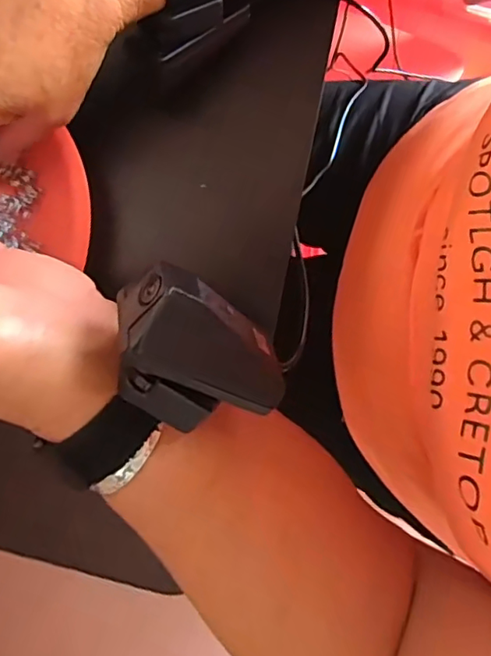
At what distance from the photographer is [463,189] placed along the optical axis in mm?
240

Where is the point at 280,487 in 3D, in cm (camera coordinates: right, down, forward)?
(1.4, 5.9, 24.7)

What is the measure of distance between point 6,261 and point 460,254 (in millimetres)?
204

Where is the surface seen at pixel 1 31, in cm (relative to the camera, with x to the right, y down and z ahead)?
(-10.3, -12.4, 19.4)

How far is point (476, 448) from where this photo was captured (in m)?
0.233

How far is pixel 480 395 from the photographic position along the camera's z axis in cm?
23.5

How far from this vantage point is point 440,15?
568 millimetres

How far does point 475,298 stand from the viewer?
0.240m

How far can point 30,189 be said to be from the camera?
28.6 cm

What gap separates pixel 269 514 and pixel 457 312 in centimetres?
11.7

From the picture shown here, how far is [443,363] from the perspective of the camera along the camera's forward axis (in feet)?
0.830

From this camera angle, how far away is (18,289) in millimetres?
203

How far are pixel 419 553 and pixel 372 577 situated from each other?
46 millimetres

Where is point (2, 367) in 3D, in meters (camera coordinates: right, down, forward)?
(-0.082, 0.009, 0.188)

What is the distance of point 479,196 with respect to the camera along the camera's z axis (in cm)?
23.2

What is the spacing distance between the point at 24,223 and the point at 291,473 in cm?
19.2

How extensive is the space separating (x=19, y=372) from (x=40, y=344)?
0.036 feet

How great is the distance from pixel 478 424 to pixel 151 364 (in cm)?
13.7
